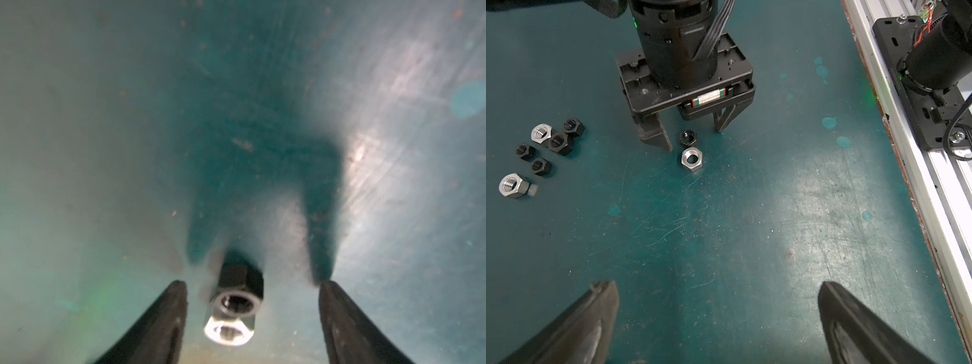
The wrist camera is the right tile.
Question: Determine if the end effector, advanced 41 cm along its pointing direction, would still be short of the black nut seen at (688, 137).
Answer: Nope

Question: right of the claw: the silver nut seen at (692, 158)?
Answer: Nope

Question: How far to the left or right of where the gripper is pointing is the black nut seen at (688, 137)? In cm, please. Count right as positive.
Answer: -3.6

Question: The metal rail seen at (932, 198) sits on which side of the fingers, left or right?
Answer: right

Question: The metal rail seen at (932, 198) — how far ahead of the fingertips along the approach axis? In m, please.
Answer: 0.137

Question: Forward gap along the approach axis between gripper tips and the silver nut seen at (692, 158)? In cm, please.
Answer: 17.5

